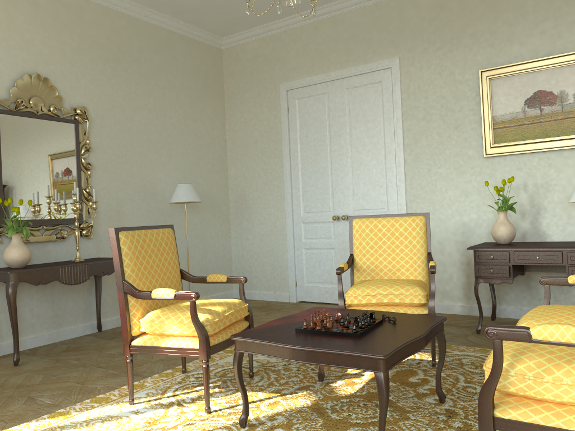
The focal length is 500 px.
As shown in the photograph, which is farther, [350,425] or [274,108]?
[274,108]

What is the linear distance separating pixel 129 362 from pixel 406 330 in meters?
1.66

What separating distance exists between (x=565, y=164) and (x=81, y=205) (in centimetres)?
471

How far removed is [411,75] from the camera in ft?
17.9

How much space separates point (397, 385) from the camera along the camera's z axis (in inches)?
124

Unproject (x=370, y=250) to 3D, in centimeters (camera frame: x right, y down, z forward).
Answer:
(68, 29, 411)

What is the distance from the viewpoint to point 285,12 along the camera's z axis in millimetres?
6071

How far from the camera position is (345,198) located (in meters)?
5.96

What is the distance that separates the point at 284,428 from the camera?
2.59m

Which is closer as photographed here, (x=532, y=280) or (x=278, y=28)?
(x=532, y=280)

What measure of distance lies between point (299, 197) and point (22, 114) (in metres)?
3.21

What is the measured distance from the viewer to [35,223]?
4.64 m

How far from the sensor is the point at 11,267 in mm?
4232

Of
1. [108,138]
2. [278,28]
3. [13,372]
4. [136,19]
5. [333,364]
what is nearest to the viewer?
[333,364]

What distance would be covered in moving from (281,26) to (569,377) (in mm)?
5632

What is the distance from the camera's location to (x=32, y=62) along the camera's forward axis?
4.73m

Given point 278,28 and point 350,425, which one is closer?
point 350,425

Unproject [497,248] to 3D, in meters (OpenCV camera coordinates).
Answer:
(1.78, 0.28, 4.23)

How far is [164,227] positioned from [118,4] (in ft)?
10.7

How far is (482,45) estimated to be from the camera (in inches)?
198

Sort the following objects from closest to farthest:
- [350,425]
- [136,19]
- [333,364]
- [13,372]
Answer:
[333,364] → [350,425] → [13,372] → [136,19]

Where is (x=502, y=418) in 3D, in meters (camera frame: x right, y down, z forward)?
(0.74, 0.70, 1.71)

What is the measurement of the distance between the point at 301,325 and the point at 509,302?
123 inches
